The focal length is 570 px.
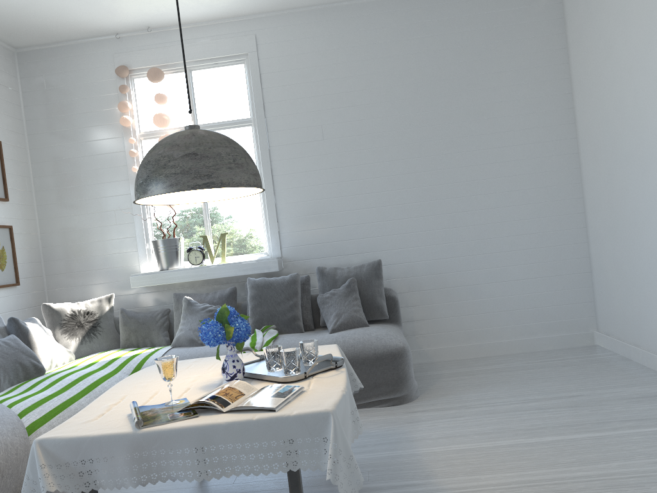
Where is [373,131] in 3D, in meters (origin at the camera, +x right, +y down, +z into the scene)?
(0.45, -1.26, 5.73)

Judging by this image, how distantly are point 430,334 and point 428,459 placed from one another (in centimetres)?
254

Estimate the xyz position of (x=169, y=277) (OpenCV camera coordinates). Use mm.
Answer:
(-1562, 204, 5595)

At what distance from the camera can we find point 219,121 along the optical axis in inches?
232

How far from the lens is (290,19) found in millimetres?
5737

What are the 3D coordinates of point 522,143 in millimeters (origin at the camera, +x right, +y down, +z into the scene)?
(1925, -1124, 5642)

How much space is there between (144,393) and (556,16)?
17.1ft

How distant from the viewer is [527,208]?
5662 mm

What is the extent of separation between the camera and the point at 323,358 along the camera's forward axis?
8.46 feet

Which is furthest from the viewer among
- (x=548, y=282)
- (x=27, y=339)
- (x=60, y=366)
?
(x=548, y=282)

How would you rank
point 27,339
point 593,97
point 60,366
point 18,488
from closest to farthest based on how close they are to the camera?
point 18,488 < point 27,339 < point 60,366 < point 593,97

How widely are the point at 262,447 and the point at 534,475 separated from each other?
163 cm

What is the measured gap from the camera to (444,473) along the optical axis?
10.1ft

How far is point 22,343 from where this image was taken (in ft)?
14.2

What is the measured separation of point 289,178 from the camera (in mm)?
5787

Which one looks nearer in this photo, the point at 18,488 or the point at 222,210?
the point at 18,488

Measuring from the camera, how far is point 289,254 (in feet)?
19.1

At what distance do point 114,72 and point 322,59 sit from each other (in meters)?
2.15

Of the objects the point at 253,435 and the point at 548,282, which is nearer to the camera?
the point at 253,435

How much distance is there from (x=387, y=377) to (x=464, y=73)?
124 inches

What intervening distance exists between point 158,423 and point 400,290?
393 centimetres

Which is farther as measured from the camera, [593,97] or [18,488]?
[593,97]

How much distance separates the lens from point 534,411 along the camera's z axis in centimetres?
388
